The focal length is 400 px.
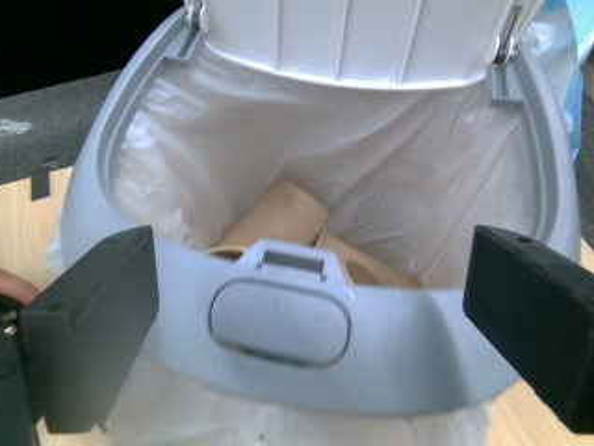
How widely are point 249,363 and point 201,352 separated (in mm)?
15

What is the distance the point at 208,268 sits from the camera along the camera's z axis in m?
0.125

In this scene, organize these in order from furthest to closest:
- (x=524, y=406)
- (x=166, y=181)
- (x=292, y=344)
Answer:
1. (x=524, y=406)
2. (x=166, y=181)
3. (x=292, y=344)

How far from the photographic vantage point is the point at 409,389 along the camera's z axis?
0.113 metres

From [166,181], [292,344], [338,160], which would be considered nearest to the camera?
[292,344]

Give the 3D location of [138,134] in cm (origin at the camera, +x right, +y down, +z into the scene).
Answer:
(-7.3, -4.0, 18.1)

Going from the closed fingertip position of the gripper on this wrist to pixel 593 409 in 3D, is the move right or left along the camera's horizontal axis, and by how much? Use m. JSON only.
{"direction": "right", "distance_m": 0.045}

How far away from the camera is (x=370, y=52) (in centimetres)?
21.9

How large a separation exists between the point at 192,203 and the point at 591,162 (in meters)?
1.457

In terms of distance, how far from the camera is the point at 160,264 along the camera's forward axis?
0.413 feet

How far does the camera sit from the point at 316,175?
0.956 ft

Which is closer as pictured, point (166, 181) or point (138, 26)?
point (166, 181)

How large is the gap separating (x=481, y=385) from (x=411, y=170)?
0.594 feet

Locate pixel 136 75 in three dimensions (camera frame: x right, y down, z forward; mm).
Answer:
(-74, -68, 181)

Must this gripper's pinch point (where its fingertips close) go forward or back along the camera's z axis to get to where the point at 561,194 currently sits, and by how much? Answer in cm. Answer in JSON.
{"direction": "forward", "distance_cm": 3.2}

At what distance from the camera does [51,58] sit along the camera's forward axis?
1.197 metres

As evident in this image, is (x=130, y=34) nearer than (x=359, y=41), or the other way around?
(x=359, y=41)

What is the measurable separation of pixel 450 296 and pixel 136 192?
13.6cm

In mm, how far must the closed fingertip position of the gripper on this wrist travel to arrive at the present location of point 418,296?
37

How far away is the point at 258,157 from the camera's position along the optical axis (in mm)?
273

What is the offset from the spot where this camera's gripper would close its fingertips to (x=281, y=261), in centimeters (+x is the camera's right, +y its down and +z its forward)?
(-0.8, 0.6, 2.2)

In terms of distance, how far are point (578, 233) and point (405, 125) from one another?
0.130 metres

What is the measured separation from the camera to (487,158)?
0.683ft

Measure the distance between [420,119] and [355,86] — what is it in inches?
1.78

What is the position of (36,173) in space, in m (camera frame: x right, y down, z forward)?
(-0.306, -0.058, 0.455)

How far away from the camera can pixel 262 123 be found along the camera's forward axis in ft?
0.827
